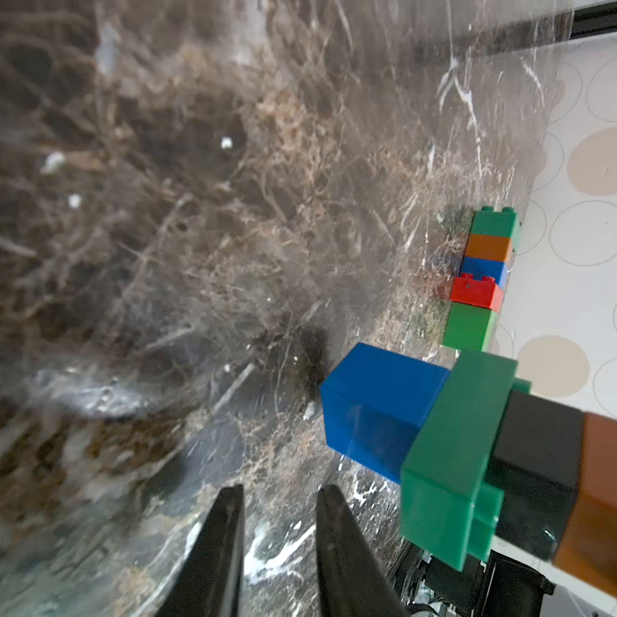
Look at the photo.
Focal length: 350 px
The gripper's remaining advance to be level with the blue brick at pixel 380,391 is 37 mm.
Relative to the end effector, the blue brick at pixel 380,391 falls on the right.
